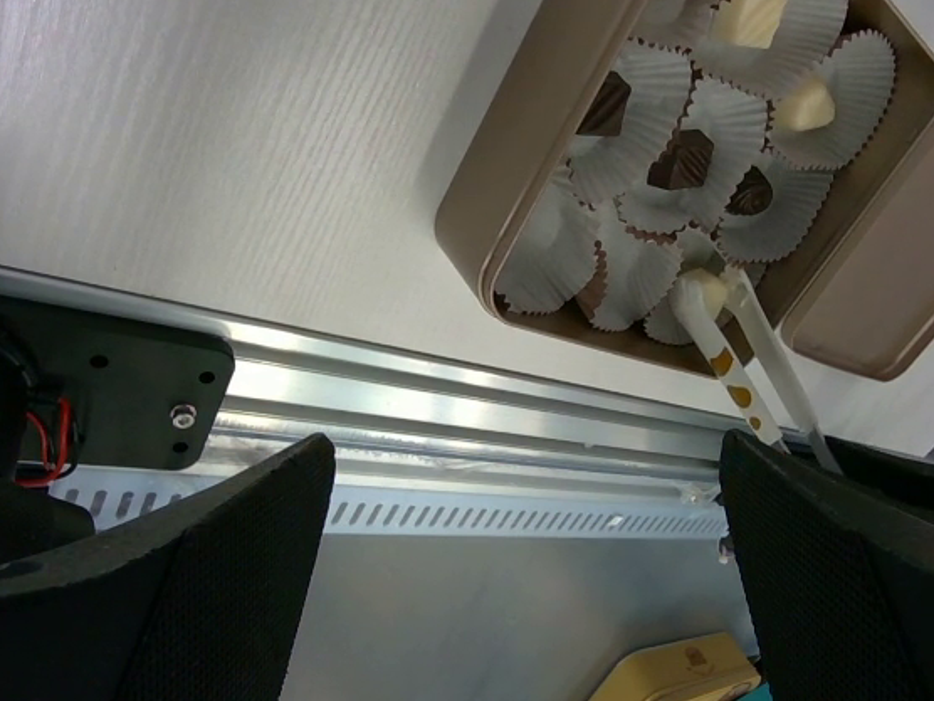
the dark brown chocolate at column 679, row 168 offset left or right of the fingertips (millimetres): 76 to the right
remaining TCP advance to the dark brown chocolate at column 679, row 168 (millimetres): 188
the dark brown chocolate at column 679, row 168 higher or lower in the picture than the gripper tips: higher
